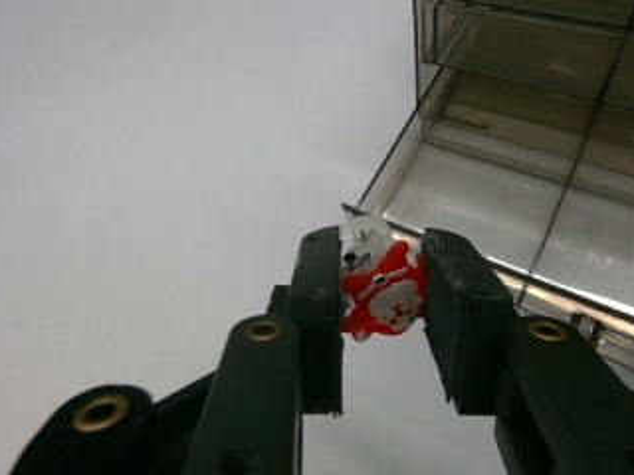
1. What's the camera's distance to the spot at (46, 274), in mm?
About 238 millimeters
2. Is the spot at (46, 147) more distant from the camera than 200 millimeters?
Yes
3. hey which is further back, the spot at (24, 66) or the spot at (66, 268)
The spot at (24, 66)
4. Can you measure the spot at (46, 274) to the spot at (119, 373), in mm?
About 80 millimeters
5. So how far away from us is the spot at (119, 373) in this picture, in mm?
About 198 millimeters
